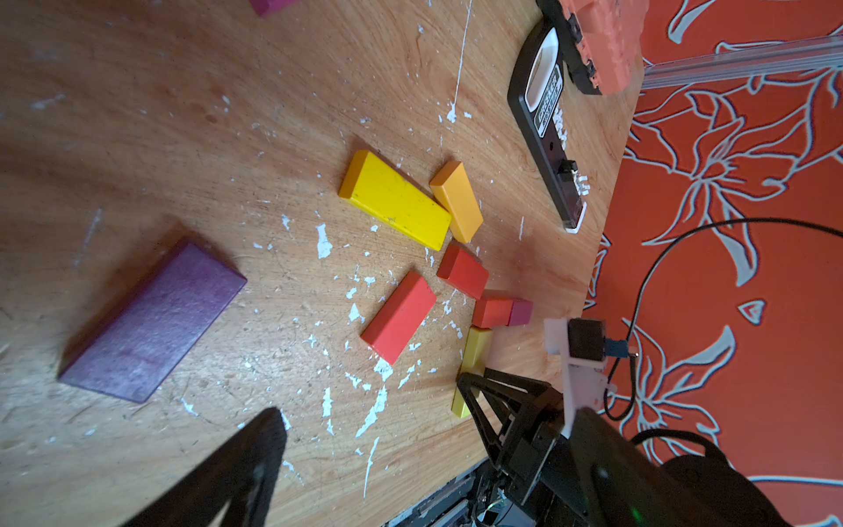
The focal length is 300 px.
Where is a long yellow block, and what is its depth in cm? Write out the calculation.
Location: (376, 189)
Endpoints: (385, 222), (409, 181)
Span in pixels = √((409 - 385)² + (222 - 181)²) = 48 px
Actual span ≈ 3.0 cm
Distance from the camera = focal length · actual span / span in pixels = 300 · 3.0 / 48 = 18.8 cm
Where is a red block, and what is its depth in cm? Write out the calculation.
Location: (396, 323)
Endpoints: (376, 351), (427, 283)
Span in pixels = √((427 - 376)² + (351 - 283)²) = 85 px
Actual span ≈ 6.0 cm
Distance from the camera = focal length · actual span / span in pixels = 300 · 6.0 / 85 = 21.2 cm
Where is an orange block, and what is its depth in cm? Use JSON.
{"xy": [493, 310], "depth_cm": 31.7}
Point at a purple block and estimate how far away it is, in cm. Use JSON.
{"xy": [138, 344], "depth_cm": 11.5}
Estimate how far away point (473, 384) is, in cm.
30.4
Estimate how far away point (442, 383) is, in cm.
29.8
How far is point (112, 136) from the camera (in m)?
0.109
